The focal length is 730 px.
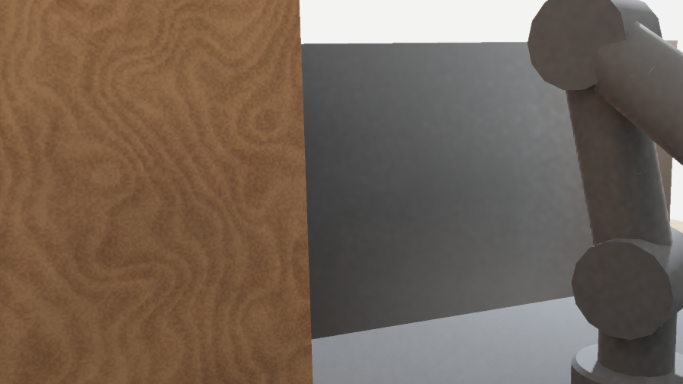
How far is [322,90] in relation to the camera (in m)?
1.065

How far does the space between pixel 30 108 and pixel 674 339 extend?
21.93 inches

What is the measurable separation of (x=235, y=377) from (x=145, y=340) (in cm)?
5.2

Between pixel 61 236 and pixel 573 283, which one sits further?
pixel 573 283

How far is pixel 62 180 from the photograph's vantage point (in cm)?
32.6

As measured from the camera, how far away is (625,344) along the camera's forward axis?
2.085ft

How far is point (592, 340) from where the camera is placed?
32.25 inches

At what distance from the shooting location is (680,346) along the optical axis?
79.4 cm

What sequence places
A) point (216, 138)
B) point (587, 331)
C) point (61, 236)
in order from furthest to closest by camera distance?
point (587, 331)
point (216, 138)
point (61, 236)

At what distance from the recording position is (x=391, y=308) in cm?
115.6

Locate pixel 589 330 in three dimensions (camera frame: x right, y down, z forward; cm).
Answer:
(28.9, 16.1, 85.1)

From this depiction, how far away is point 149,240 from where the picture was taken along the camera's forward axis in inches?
13.61

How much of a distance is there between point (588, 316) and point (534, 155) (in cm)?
61.3

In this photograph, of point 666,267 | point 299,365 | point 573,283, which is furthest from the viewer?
point 573,283

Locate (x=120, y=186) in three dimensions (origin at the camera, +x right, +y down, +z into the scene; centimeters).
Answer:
(-10.2, -0.3, 33.7)

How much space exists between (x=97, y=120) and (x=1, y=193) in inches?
2.02

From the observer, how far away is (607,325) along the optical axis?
0.629 m

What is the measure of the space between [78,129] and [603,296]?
1.546ft

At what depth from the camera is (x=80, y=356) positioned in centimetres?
33.9

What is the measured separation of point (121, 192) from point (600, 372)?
0.478 meters

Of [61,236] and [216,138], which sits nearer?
[61,236]

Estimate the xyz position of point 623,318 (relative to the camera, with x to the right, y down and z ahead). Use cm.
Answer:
(23.9, 10.7, 61.9)

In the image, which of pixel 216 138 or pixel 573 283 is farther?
pixel 573 283
